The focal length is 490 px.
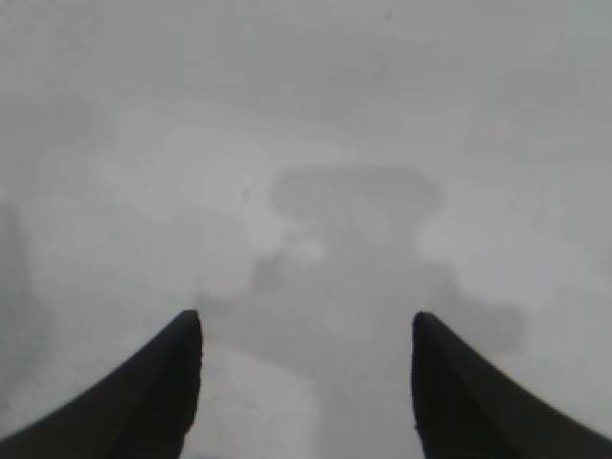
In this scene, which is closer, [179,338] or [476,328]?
[179,338]

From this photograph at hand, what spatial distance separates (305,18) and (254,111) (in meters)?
0.06

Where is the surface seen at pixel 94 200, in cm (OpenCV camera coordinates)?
(-12.2, -1.1, 28.0)

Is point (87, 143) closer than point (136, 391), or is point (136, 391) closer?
point (136, 391)

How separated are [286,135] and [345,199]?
4.9 centimetres

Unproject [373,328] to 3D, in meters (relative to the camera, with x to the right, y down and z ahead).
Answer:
(0.034, 0.058, 0.261)

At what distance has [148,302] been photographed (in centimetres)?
27.3

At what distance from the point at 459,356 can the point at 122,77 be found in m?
0.26

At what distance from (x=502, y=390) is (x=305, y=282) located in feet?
0.60

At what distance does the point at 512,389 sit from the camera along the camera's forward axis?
8.6cm

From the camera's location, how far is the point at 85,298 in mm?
276

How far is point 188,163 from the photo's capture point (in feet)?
0.91

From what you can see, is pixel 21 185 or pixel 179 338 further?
pixel 21 185

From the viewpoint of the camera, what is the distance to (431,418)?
0.10 m

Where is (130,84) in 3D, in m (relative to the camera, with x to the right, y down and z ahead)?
(-0.103, -0.078, 0.284)

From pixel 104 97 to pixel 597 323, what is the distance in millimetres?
293

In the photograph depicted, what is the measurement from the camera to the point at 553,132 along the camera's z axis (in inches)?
10.31

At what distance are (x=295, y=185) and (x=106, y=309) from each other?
0.13 m

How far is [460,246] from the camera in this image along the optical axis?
0.856 ft

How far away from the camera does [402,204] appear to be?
26.6 cm

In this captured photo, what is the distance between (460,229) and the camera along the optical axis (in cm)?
26.2
